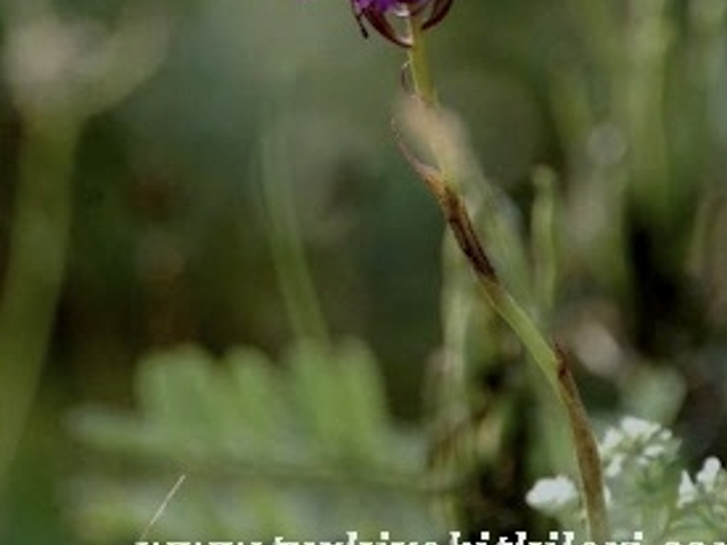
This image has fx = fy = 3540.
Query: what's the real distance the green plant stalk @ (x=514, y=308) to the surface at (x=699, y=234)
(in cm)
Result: 15.4
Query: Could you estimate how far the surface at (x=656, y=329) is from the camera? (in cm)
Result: 79.5
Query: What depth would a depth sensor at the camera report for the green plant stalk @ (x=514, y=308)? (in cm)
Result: 64.3
